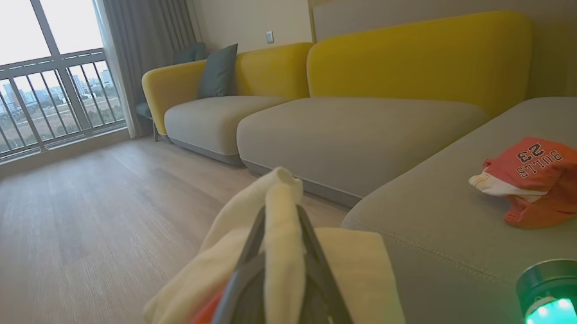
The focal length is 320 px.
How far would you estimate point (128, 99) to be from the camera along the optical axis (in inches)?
129.75

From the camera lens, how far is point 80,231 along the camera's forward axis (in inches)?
61.10

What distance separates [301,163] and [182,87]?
1.820 m

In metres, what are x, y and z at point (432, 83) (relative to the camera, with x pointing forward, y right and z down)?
(1.396, 0.636, -0.347)

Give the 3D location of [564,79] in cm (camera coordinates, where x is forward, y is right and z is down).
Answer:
(125.1, 112.5, -34.0)

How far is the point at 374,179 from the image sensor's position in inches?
42.99

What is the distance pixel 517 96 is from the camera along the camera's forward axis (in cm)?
125.1

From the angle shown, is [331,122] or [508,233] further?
[331,122]

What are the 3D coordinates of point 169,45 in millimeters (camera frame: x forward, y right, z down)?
(3458, -1299, -1263)

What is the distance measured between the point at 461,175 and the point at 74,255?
4.998 ft

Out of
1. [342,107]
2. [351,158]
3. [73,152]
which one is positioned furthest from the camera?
[73,152]

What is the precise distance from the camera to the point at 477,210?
1.723 feet

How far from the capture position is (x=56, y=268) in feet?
4.159

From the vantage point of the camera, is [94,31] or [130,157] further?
[94,31]

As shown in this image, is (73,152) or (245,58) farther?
(73,152)

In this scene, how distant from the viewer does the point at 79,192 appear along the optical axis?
2.083 m

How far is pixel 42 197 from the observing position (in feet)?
6.928

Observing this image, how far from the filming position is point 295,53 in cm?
207.0

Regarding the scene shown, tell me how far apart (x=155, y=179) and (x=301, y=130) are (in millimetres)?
1187

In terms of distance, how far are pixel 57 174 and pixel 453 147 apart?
2921mm

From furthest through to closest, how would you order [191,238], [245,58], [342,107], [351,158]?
[245,58] > [342,107] > [191,238] > [351,158]

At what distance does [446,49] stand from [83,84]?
3502mm

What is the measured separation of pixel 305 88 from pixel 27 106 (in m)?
2.842
